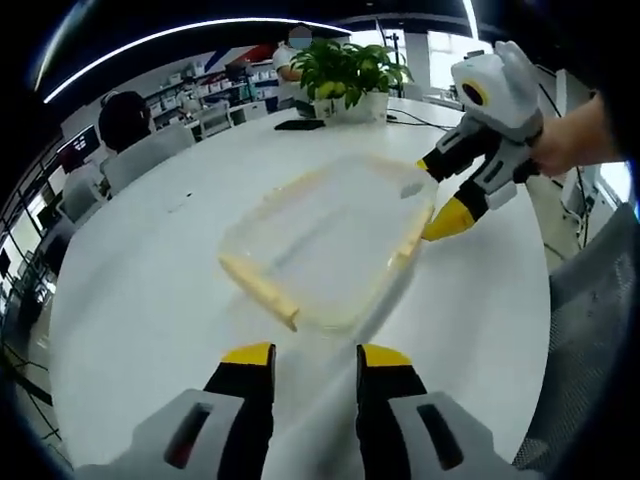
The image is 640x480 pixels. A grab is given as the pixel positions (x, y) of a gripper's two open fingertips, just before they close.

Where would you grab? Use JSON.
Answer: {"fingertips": [[395, 238], [430, 254]]}

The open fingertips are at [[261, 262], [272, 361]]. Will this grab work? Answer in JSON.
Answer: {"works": true}

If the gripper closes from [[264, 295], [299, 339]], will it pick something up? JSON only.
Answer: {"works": false, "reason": "finger_hits_object"}

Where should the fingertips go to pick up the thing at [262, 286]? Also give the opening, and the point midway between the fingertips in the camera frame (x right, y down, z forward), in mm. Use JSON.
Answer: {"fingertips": [[246, 318], [281, 286]], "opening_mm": 35, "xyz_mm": [-37, 38, 143]}

